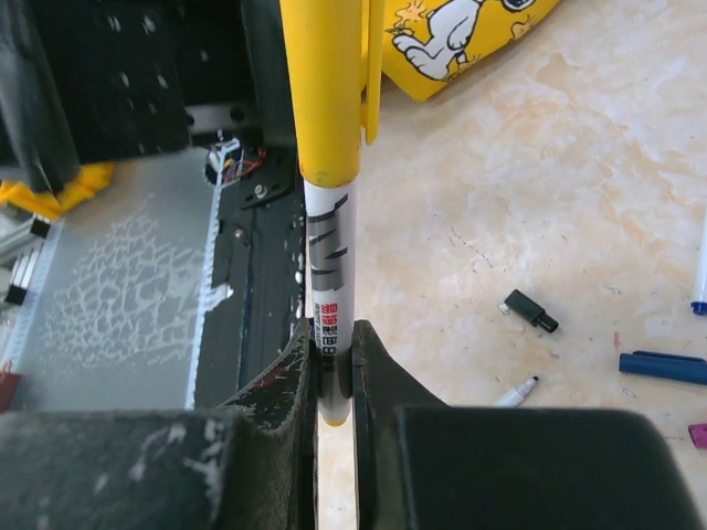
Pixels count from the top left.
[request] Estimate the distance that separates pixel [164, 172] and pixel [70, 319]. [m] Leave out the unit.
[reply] 0.229
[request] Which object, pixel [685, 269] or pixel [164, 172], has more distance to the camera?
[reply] pixel [164, 172]
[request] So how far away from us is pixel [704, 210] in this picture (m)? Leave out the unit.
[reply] 0.254
